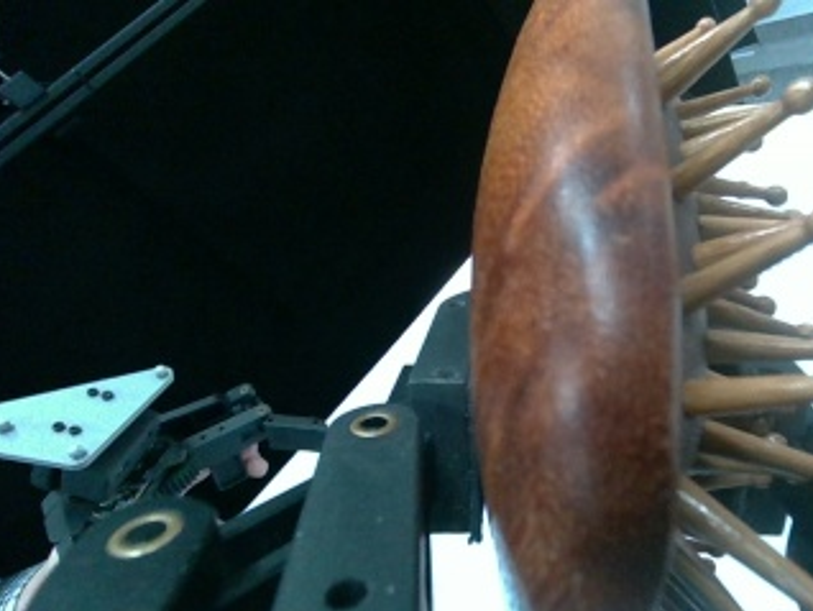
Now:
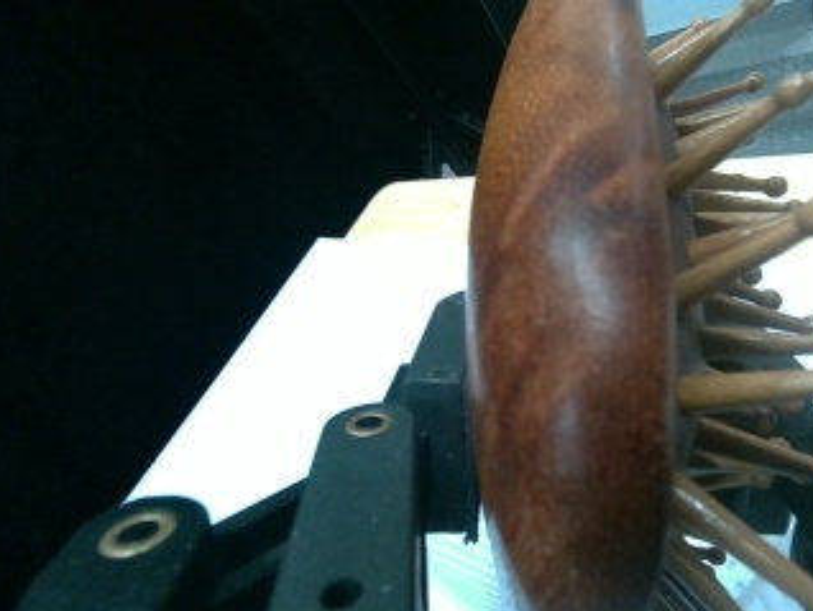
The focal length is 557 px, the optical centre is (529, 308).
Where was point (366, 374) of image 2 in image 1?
hidden
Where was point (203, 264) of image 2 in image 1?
[410, 193]
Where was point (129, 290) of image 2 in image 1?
[352, 207]
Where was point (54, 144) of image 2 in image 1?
[318, 76]
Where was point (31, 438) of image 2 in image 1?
[272, 319]
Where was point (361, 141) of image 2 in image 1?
hidden
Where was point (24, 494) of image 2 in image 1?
[262, 364]
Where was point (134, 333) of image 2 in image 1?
[351, 245]
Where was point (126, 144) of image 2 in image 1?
[367, 80]
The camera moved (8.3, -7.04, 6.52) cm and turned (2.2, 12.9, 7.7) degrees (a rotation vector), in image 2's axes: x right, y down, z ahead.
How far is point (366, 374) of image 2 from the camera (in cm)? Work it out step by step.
Same point in image 1: hidden, so can't triangulate
Estimated depth: about 40.5 cm
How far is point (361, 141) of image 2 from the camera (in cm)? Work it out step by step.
Same point in image 1: hidden, so can't triangulate
Estimated depth: about 136.7 cm
